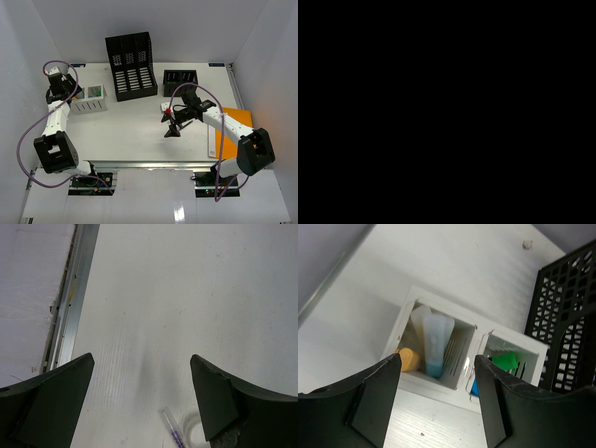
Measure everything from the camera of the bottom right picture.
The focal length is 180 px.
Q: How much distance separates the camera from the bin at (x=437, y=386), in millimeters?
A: 193
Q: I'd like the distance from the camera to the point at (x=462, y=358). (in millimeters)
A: 209
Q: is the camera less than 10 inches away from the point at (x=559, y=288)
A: No
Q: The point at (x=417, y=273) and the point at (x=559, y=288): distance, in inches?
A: 10.5
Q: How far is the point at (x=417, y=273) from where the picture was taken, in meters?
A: 0.332
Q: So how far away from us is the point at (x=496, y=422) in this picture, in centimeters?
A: 8.6
